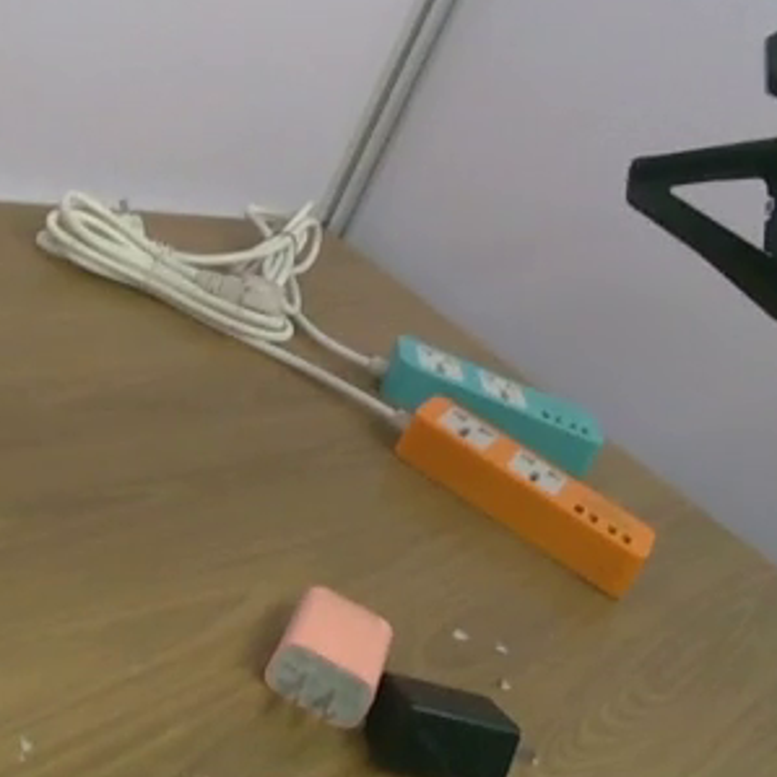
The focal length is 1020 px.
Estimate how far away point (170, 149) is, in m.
0.83
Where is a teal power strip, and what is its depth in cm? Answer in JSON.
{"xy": [492, 398], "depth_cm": 69.3}
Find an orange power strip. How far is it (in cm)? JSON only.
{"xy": [528, 495], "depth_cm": 59.8}
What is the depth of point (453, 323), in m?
0.90
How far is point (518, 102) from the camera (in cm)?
90.4
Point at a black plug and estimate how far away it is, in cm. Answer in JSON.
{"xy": [443, 731], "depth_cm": 38.0}
